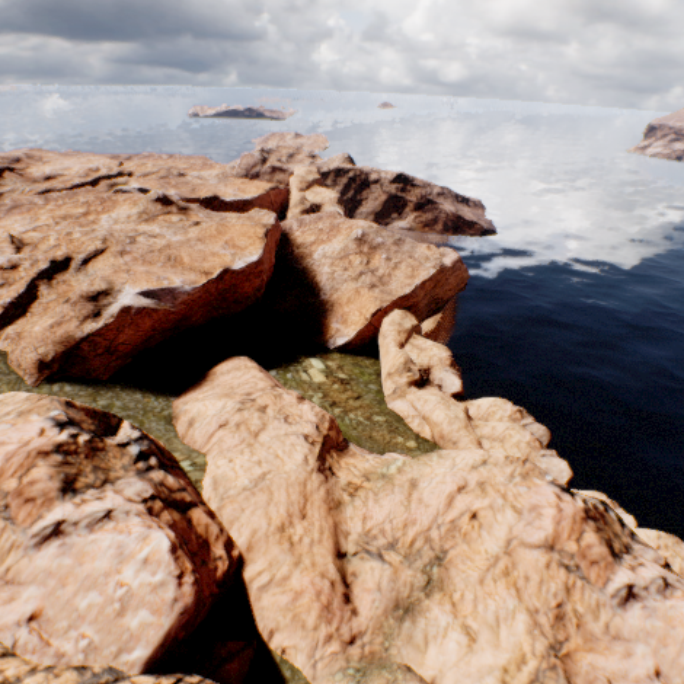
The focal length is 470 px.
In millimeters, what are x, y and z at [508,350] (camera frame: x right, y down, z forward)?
(19610, 935, 54790)

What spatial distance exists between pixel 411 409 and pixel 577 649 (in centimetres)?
2193

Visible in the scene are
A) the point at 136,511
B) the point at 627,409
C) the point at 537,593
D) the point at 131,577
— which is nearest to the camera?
the point at 131,577

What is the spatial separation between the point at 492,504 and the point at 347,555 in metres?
8.02

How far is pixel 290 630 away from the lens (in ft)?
67.0

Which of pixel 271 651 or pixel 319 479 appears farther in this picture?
pixel 319 479

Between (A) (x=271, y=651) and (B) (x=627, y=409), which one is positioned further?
(B) (x=627, y=409)

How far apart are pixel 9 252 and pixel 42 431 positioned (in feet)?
105

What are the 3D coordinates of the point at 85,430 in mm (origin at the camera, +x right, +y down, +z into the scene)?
(-12802, 4390, 23274)

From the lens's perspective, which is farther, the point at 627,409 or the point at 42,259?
the point at 627,409

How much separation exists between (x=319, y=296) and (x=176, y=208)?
75.1 feet

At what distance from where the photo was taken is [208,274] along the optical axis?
1699 inches

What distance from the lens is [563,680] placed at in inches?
751

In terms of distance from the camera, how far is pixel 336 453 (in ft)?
99.9

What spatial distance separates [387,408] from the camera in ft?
137

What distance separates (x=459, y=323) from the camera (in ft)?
196

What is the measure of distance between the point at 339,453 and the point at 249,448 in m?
5.91

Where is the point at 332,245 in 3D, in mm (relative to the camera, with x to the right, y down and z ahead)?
(-1290, -13590, 65166)

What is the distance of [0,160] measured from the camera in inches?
2866

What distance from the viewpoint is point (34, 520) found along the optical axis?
19006 mm

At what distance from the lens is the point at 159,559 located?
17991mm

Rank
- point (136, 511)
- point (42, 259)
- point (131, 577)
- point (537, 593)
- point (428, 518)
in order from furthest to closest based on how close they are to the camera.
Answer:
point (42, 259) → point (428, 518) → point (537, 593) → point (136, 511) → point (131, 577)

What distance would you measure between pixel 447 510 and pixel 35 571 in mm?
18611
